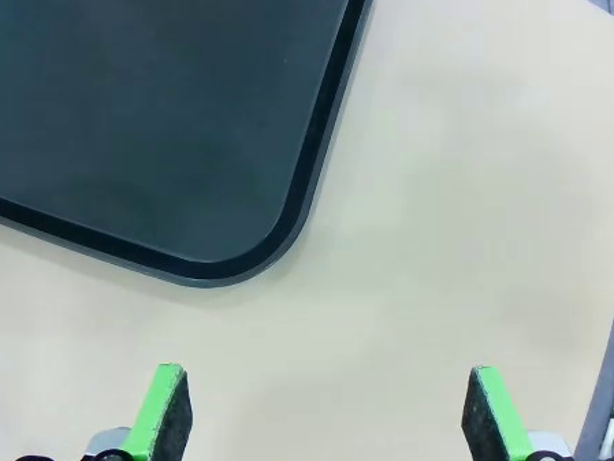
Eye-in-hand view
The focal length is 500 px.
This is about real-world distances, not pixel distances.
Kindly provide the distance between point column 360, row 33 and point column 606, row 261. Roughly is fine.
9 in
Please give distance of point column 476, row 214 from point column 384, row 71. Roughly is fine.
4 in
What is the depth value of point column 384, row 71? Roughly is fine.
12 in
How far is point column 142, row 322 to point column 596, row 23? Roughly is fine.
15 in
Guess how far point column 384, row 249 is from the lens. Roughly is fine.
12 in
